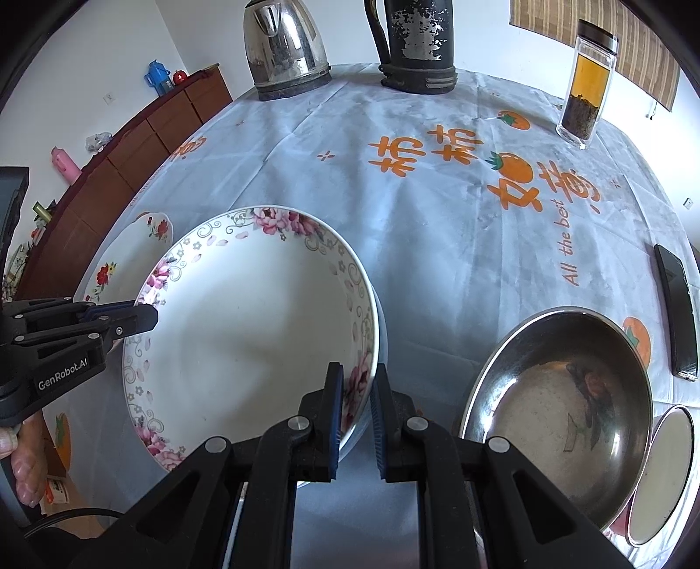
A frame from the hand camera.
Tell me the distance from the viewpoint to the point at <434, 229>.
20 cm
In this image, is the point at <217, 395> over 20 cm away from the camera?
no
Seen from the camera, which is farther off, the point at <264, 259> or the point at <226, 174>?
the point at <226, 174>
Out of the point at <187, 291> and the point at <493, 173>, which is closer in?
the point at <187, 291>
